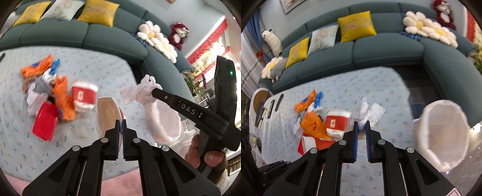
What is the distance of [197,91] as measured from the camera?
82.12 inches

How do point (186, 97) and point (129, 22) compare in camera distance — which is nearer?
point (186, 97)

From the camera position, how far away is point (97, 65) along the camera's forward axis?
39.2cm

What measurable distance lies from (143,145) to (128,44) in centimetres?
96.1

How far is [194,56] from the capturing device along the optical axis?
136.5 cm

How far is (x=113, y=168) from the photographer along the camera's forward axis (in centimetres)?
21.3

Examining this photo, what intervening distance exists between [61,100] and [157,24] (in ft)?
5.821

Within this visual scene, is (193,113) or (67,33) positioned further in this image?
(67,33)

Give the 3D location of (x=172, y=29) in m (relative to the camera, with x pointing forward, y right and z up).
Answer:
(1.257, 1.016, 1.356)

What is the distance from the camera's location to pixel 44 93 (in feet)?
0.618

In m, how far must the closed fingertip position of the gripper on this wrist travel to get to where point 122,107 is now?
0.211

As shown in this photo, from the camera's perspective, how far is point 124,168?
0.739ft

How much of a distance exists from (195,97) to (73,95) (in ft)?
14.636

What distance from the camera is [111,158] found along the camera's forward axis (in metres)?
0.064

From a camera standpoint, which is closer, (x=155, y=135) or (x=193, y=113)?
(x=193, y=113)

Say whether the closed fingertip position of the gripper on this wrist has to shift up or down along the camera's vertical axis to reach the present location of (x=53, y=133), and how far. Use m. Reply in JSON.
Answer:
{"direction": "down", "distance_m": 0.061}

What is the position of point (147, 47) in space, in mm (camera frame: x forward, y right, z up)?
(1044, 345, 657)

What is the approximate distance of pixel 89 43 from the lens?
67.6 centimetres

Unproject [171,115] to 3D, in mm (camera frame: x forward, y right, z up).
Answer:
(498, 305, -106)

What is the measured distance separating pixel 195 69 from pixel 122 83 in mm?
2446

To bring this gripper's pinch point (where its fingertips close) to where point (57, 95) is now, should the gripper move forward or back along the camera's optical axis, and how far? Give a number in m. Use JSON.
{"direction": "forward", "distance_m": 0.023}

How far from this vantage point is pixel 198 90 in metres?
2.088

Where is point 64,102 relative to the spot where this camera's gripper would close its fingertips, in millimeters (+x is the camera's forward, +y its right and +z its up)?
(51, -127, 25)

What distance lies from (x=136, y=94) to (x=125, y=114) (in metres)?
0.156

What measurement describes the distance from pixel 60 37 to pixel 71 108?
0.714 meters

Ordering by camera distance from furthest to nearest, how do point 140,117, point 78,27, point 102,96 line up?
point 78,27 > point 140,117 > point 102,96

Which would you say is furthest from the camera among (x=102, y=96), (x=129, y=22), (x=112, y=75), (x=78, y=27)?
(x=129, y=22)
